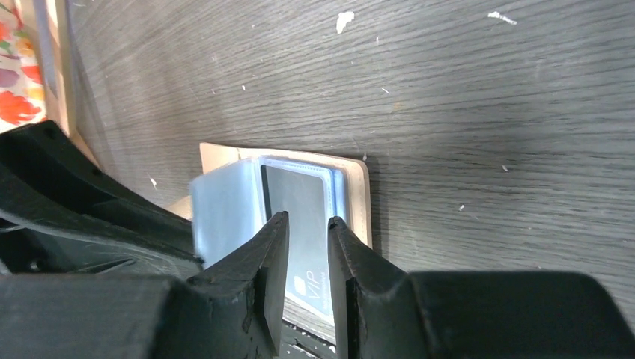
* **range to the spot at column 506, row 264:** 12.7 cm
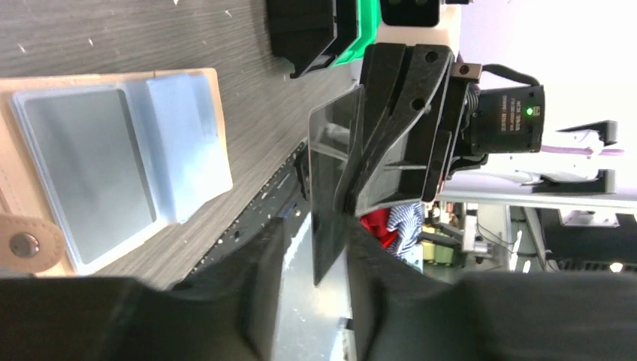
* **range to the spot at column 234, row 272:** 8.2 cm
